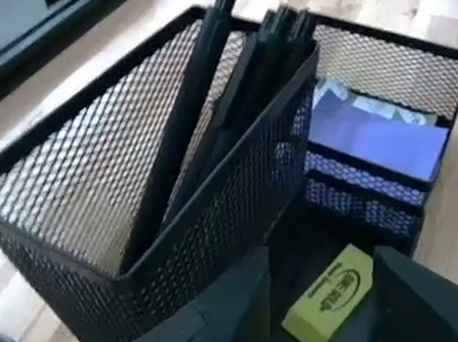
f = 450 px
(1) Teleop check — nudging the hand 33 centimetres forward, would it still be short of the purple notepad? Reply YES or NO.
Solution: NO
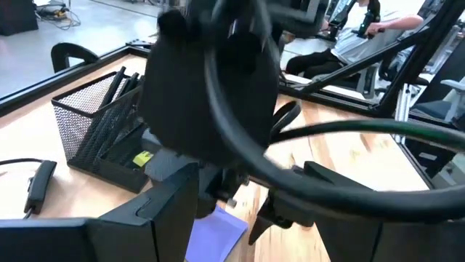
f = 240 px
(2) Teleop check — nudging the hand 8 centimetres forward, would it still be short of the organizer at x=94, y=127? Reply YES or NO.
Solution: YES
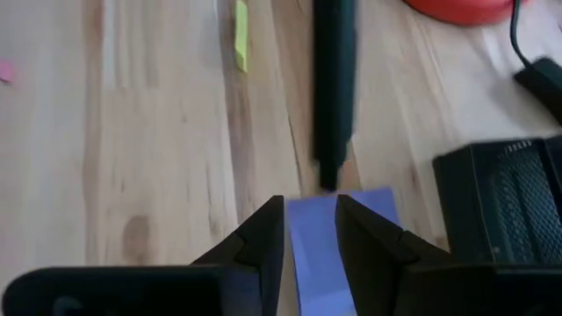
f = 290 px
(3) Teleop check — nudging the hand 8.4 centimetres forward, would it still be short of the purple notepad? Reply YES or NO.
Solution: NO
